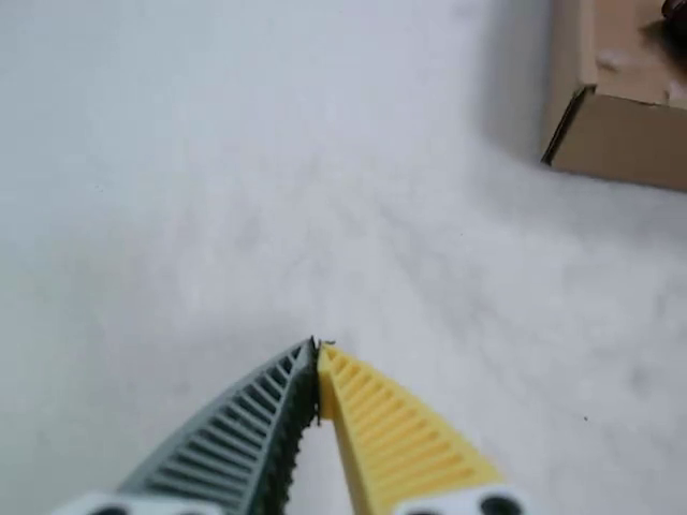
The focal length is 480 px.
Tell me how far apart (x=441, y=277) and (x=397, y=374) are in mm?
39

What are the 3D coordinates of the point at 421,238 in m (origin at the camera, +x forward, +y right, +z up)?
(0.184, 0.030, 0.009)

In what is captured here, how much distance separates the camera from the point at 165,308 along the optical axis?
184mm

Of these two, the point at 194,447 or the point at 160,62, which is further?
the point at 160,62

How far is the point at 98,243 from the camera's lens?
199 mm

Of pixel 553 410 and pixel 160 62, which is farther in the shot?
pixel 160 62

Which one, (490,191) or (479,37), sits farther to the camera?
(479,37)

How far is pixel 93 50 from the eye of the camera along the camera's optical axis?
0.246 metres

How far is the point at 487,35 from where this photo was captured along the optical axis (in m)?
0.222

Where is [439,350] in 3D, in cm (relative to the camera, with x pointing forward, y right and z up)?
(16.6, 3.3, -3.1)

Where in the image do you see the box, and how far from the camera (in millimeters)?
(624, 133), 163 millimeters

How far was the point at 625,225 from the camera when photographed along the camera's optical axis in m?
0.178

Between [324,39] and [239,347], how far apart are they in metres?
0.152

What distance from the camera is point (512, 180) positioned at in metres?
0.190

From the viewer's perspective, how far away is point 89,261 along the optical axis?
19.6 cm

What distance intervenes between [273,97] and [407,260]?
0.101m

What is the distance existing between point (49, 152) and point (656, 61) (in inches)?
10.50

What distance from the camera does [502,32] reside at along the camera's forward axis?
0.728 feet
